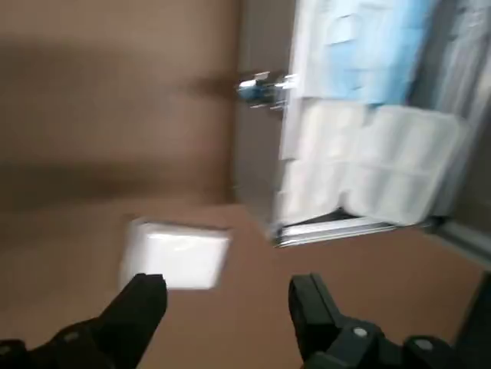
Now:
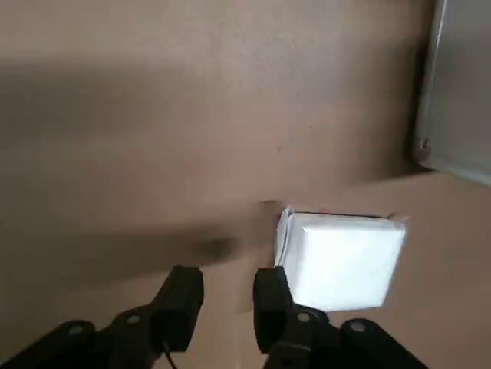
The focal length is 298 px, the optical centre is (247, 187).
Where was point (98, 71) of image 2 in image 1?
out of view
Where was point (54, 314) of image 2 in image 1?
out of view
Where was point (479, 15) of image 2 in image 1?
[241, 122]
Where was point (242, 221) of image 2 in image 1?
[104, 227]
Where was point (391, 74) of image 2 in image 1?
[209, 142]
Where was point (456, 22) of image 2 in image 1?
[236, 120]
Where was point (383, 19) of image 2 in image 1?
[199, 110]
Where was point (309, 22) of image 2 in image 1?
[147, 110]
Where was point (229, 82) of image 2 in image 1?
[92, 142]
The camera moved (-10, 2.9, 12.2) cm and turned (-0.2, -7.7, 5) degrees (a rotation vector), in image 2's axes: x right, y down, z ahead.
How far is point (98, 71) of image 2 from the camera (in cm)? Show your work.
Match in image 1: out of view, so can't triangulate
Depth by eye ~ 15.2 cm
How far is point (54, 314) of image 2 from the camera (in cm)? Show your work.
Match in image 1: out of view, so can't triangulate
Depth by eye ~ 19.0 cm
